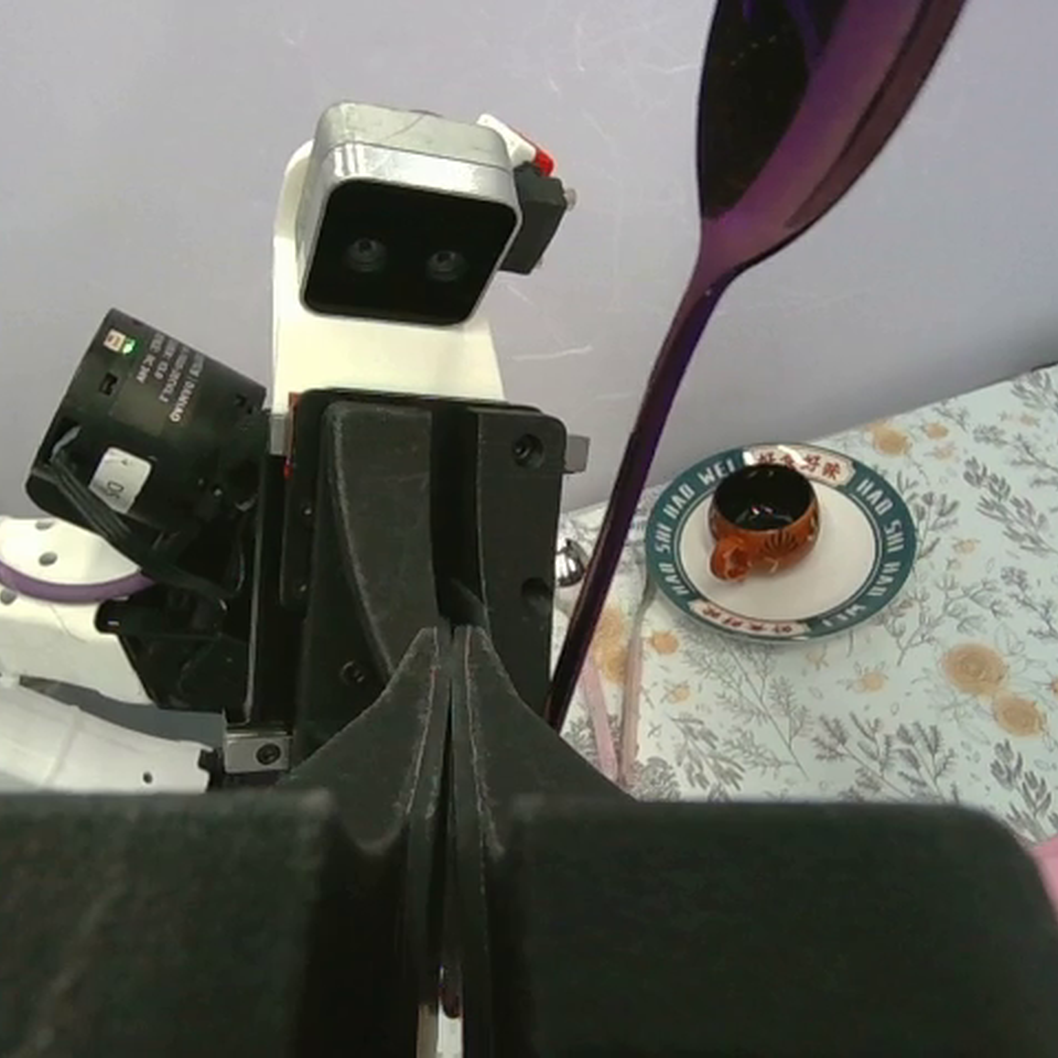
Estimate the distance from the camera to the plate. Use centimetres. Tell me briefly.
65 centimeters.
Set the gripper width for the plate: how wide is it? Use centimetres. Tell me briefly.
Around 20 centimeters across.
Looking at this photo, what's the depth of the spoon near [810, 82]? Use centimetres. Tell me briefly.
Roughly 9 centimeters.
